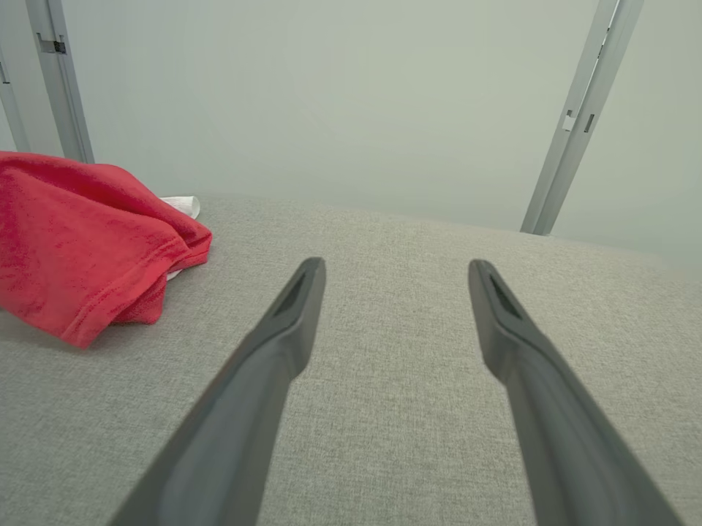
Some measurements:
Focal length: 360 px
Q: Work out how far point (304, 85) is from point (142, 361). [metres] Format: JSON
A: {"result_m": 0.594}
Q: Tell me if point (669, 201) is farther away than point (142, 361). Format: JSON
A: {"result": true}
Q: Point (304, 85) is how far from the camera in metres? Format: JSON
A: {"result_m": 0.675}
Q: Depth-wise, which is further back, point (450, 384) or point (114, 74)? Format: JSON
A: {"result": "point (114, 74)"}
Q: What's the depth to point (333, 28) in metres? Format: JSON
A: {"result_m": 0.618}
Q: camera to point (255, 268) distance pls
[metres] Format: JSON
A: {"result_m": 0.331}
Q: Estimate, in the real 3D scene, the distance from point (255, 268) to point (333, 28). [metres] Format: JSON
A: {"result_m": 0.512}
